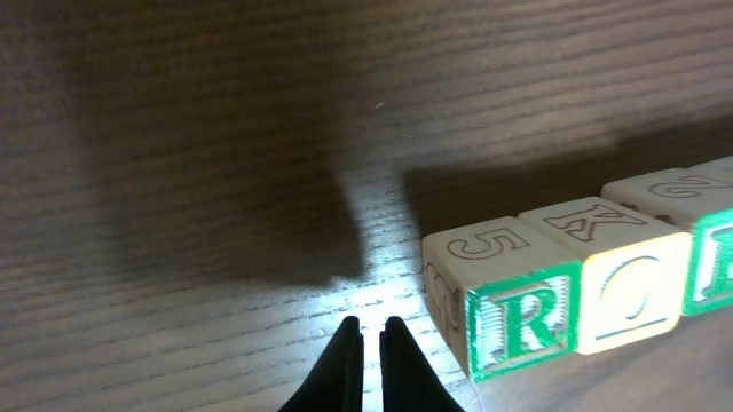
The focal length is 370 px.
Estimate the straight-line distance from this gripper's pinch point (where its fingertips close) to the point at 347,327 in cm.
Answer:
1.3

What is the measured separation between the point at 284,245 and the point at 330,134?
0.107 feet

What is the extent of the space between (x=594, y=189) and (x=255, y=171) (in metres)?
0.102

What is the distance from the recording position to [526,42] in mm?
98

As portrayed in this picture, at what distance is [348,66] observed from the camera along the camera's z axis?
0.091 metres

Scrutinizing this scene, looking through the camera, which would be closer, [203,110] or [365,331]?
[203,110]

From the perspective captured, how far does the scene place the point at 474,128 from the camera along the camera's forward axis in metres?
0.102

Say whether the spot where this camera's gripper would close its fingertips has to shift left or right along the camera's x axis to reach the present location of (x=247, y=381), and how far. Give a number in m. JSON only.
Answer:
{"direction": "left", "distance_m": 0.036}

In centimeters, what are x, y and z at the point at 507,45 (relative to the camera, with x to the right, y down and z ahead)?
(3.6, -4.2, 9.7)

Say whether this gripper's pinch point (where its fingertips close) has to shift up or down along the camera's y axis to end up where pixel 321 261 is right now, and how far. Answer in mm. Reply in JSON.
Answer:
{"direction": "up", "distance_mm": 18}

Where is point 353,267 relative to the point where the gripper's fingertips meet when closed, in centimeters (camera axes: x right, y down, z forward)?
(-0.4, -1.6, 1.3)

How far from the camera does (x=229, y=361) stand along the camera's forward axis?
11.0cm

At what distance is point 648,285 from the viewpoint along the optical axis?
0.301ft

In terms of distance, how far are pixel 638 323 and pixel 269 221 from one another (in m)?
0.100

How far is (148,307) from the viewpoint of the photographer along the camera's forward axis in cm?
10.0

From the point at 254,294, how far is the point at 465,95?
0.080m

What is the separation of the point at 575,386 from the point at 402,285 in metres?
0.089

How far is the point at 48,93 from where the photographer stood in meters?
0.080

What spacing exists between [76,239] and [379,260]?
0.256 ft

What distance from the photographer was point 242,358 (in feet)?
0.362

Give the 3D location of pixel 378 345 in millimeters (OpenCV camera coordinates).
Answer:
(3, 44, 119)

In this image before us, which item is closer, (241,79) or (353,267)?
(241,79)

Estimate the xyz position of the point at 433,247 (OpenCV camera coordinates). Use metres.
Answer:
(0.018, 0.011, 0.102)

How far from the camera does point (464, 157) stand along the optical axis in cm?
10.4
